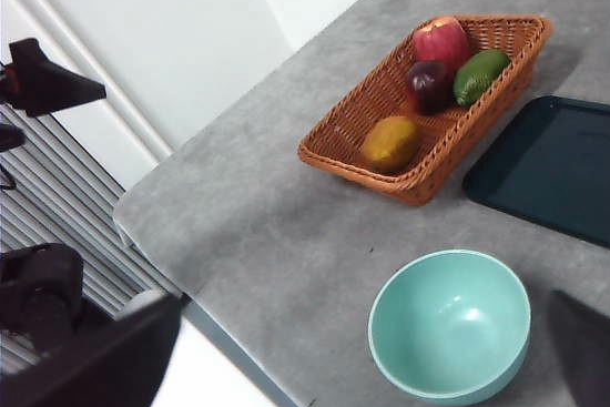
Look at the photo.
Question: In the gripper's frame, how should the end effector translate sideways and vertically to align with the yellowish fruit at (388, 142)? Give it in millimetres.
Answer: 27 to the right; 80 down

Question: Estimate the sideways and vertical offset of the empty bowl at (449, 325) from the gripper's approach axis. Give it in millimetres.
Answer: 69 to the right; 178 down

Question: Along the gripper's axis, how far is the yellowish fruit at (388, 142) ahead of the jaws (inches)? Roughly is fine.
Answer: 17

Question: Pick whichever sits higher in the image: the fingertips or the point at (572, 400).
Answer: the fingertips

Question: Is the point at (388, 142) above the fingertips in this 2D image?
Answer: yes

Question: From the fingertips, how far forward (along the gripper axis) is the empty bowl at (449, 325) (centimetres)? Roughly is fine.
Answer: 23

